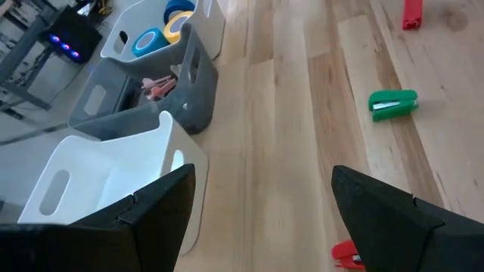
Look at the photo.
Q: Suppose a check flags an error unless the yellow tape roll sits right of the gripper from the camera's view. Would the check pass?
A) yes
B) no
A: B
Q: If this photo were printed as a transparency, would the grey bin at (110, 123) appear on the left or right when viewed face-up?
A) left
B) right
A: A
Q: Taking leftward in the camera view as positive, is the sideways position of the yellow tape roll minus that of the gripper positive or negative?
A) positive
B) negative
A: A
